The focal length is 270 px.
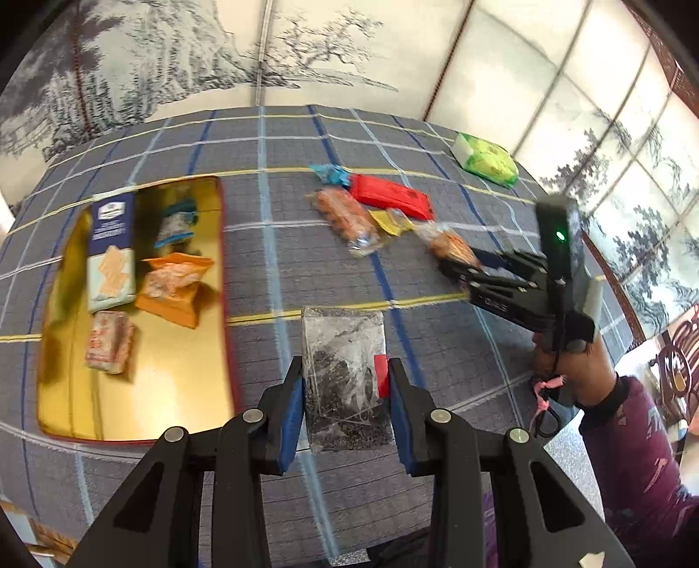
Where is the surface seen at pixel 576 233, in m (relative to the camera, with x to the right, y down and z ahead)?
(0.170, -0.047, 0.142)

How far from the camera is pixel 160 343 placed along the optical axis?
18.6cm

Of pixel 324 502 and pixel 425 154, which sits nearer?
pixel 324 502

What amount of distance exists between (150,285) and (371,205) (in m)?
0.264

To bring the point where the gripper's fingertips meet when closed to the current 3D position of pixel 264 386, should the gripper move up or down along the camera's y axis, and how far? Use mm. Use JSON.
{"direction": "down", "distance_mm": 33}

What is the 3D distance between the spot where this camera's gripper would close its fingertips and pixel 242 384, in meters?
0.103

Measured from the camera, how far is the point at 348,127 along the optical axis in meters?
0.453

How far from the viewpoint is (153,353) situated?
7.10 inches

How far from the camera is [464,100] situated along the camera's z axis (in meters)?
0.625

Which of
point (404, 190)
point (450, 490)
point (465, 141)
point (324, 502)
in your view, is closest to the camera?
point (450, 490)

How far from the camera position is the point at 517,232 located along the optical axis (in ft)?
1.276

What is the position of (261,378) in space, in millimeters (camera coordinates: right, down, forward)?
(-66, 62, 192)

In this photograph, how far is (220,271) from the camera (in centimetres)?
22.4

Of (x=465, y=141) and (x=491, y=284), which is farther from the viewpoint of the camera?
(x=465, y=141)

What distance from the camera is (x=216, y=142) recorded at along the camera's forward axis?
349 millimetres

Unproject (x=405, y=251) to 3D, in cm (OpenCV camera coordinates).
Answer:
(6.4, -5.1, 29.5)

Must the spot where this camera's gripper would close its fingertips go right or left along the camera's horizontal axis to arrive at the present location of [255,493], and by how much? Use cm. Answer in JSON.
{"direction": "left", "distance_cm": 2.3}

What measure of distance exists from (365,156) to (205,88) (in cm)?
48.6

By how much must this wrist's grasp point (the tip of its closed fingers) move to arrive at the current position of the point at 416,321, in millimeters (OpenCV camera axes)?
(65, -11, 118)

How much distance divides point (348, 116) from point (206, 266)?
48.8cm

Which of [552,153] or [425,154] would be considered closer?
[425,154]

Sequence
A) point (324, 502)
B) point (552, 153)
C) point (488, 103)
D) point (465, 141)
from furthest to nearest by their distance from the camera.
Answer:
point (552, 153), point (488, 103), point (465, 141), point (324, 502)

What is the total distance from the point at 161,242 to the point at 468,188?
1.536 ft

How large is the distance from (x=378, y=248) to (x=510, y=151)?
1.002 metres

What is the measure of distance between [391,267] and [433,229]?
0.307 ft

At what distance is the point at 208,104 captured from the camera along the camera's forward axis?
48.8 centimetres

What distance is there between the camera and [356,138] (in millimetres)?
428
